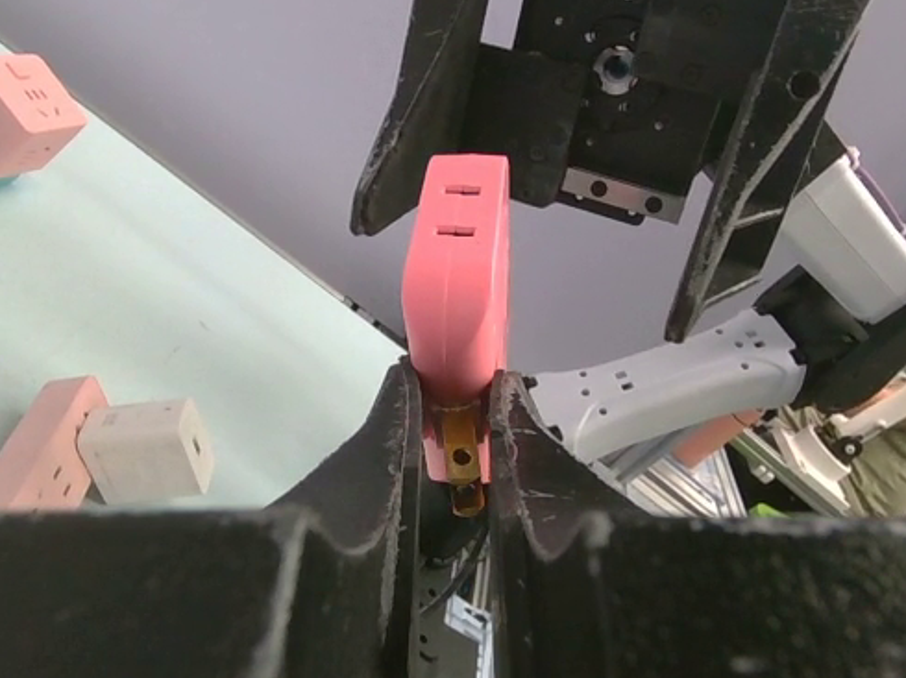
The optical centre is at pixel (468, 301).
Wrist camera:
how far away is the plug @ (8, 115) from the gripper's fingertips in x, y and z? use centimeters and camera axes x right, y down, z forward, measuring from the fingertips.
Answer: -29.4, -13.7, 31.1
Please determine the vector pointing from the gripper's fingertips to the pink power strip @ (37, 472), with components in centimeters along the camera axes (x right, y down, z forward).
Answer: -21.1, 6.7, 20.4
